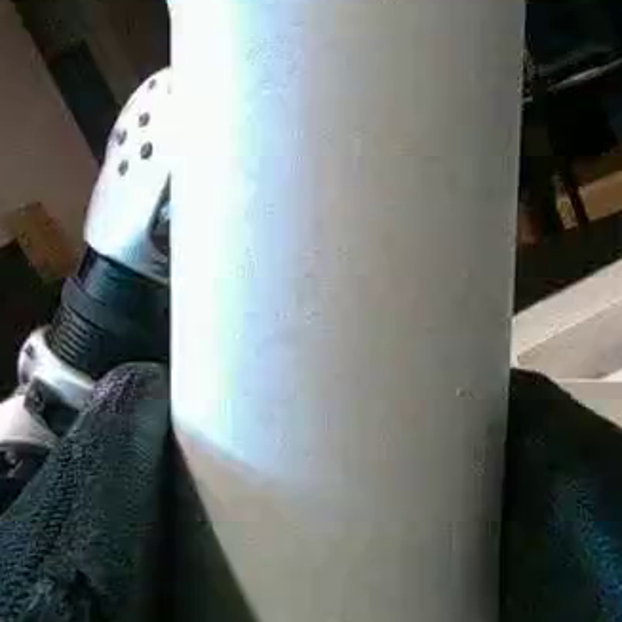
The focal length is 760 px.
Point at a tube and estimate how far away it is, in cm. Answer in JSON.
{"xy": [347, 16], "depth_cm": 7.5}
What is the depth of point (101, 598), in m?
0.066
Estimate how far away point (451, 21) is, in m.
0.077
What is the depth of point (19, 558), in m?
0.066
